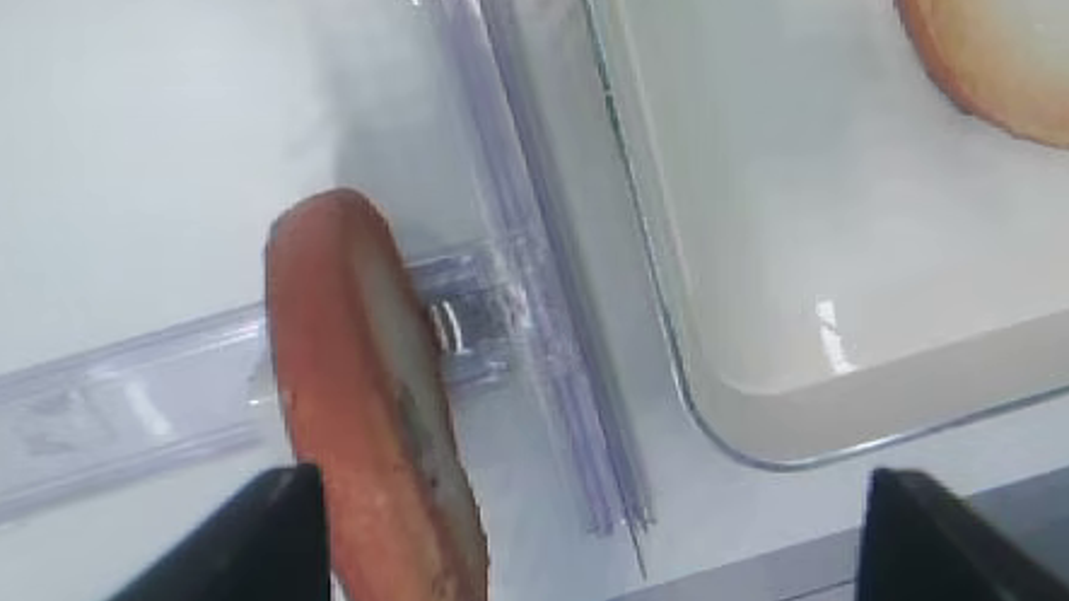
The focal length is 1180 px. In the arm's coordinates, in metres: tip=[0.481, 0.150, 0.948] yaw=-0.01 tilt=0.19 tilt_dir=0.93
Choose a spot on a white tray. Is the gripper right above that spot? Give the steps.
White tray: pixel (884, 269)
Where the gripper would land: (507, 204)
Error right in the picture ≈ 0.096 m
Error up in the picture ≈ -0.020 m
Picture right, in the arm's axes = (cos(yaw), sin(yaw)) = (cos(-0.01), sin(-0.01)) = (1.000, -0.010)
Picture up, in the arm's axes = (-sin(yaw), cos(yaw)) = (0.010, 1.000)
Move = error right × picture right + error up × picture up = 0.096 × (1.000, -0.010) + (-0.020) × (0.010, 1.000) = (0.096, -0.021) m
Target = tip + move = (0.481, 0.150) + (0.096, -0.021) = (0.577, 0.129) m
Length of the move = √(0.096² + (-0.021)²) = 0.098 m
Lined up (within 0.02 m)? 0.098 ≥ 0.02, so no
